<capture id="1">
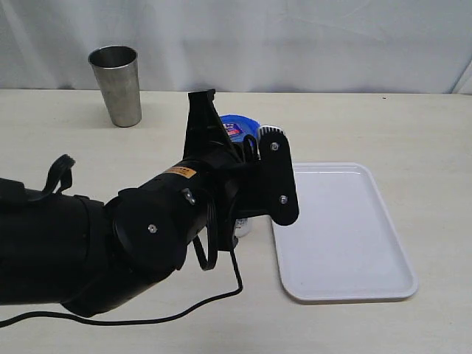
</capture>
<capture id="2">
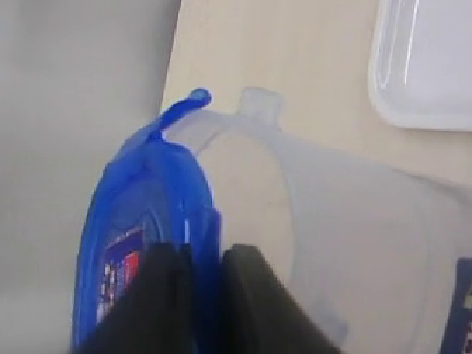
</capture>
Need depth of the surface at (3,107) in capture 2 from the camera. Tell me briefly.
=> Close to 520 mm.
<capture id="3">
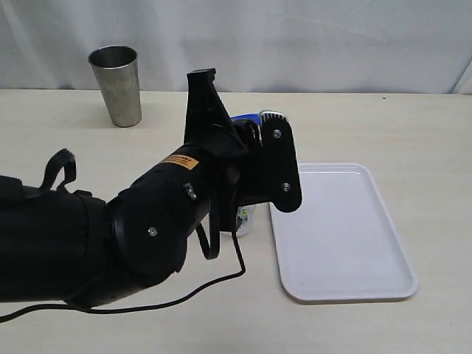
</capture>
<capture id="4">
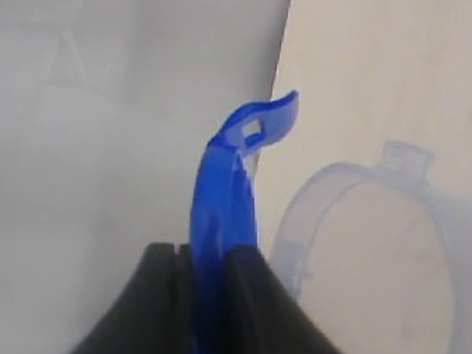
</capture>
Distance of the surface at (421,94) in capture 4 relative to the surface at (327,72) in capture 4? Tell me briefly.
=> Close to 113 mm.
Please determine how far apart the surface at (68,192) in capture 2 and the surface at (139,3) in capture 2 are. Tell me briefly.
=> Close to 166 mm.
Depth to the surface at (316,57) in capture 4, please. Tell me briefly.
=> Depth: 535 mm.
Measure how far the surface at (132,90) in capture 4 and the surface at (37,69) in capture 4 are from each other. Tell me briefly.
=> It comes to 76 mm.
